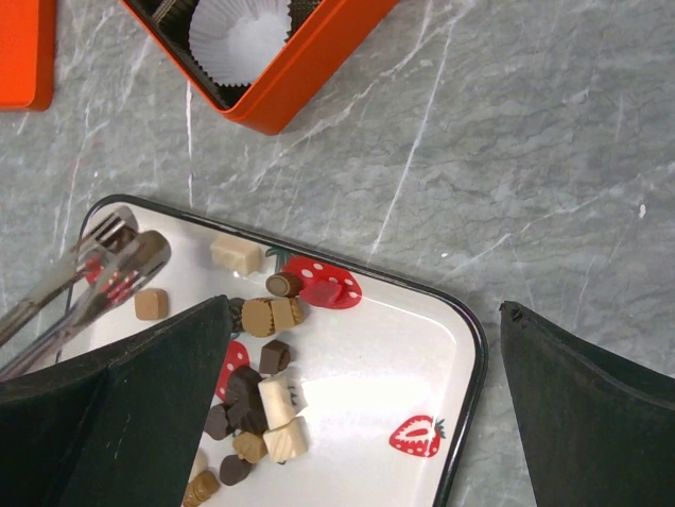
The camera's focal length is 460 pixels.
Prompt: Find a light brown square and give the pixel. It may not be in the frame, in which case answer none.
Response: (x=150, y=304)

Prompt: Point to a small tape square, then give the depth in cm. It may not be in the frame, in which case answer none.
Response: none

